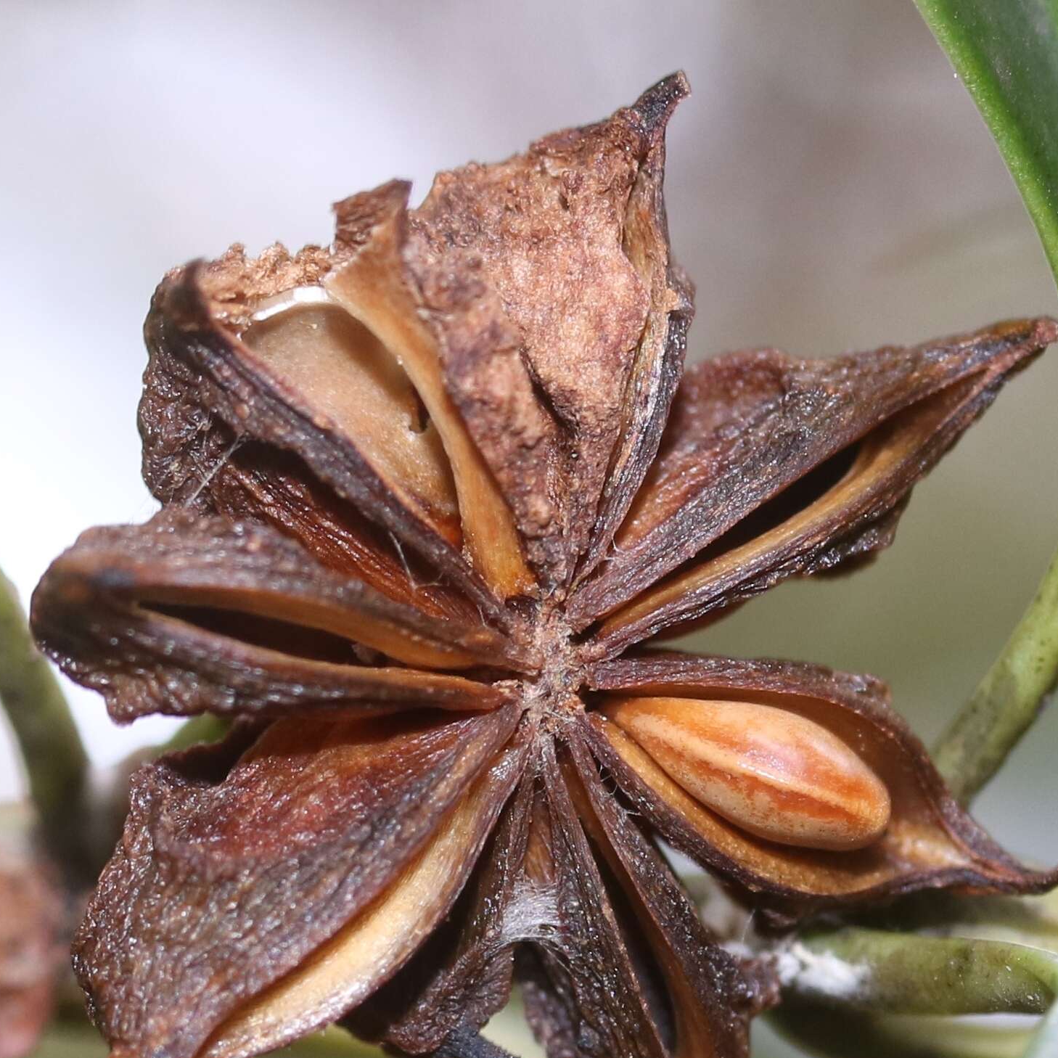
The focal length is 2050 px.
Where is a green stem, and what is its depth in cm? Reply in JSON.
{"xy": [923, 974], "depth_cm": 5.0}
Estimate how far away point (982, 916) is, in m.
0.056
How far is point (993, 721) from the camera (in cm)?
5.5
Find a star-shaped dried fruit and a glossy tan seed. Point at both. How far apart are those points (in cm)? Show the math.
Star-shaped dried fruit: pixel (494, 654), depth ~ 4.9 cm
Glossy tan seed: pixel (761, 769), depth ~ 5.0 cm
Gap in the image plane ~ 0.7 cm
Depth gap = 5.0 - 4.9 = 0.1 cm
Total distance = sqrt(gap in the image plane**2 + depth gap**2) = sqrt(0.7**2 + 0.1**2) = 0.7 cm
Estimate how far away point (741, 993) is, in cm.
5.2
